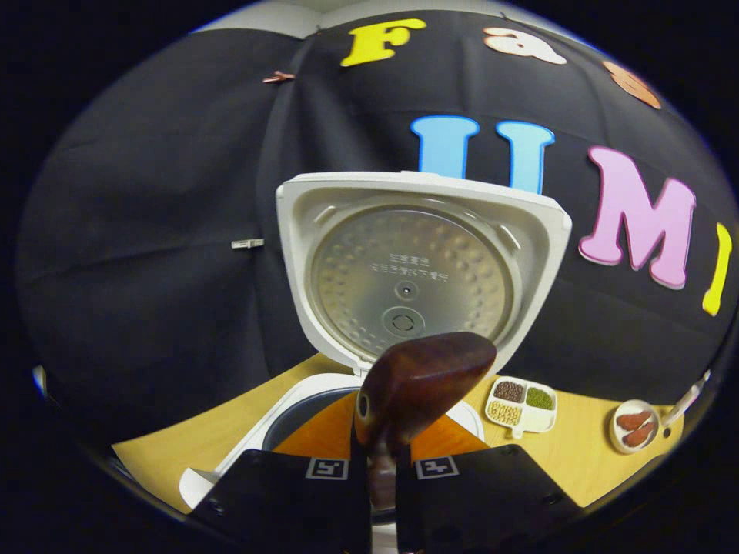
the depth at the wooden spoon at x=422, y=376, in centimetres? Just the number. 6.2
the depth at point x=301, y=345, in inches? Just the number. 33.2
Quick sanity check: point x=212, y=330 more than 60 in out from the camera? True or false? false
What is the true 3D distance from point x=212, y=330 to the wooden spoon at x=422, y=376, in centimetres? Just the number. 92.5
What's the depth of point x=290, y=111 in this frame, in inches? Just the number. 26.2
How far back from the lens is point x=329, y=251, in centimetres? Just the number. 21.4
